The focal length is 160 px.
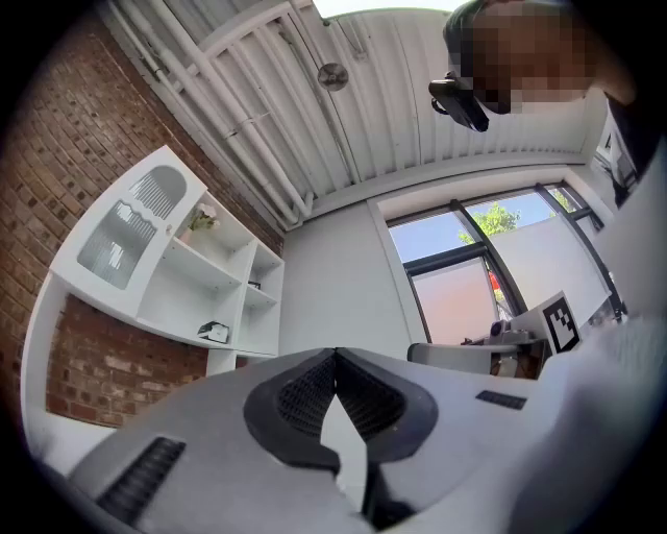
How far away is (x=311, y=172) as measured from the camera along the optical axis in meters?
1.614

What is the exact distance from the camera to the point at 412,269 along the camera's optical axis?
4.531ft

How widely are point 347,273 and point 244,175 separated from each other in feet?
4.197

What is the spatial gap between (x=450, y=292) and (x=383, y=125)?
172.7 cm

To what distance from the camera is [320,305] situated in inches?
50.73

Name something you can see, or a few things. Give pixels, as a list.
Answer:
- window (460,271)

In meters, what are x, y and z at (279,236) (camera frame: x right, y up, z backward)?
(-0.666, 0.377, -1.856)

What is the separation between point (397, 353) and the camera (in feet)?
2.999

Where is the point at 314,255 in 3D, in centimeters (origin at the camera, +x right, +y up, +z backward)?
(-20.4, 12.2, -159.8)

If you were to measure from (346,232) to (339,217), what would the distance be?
27.2 cm

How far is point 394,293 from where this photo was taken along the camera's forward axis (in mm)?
1124

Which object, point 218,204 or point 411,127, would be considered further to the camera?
point 411,127

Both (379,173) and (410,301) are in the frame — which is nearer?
(410,301)

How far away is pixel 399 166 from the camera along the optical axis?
1.570 metres

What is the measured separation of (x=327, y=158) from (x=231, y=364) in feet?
6.270

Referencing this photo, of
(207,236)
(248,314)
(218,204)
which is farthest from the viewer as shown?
(248,314)

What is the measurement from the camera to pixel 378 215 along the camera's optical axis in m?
1.544

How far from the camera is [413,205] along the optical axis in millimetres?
1730
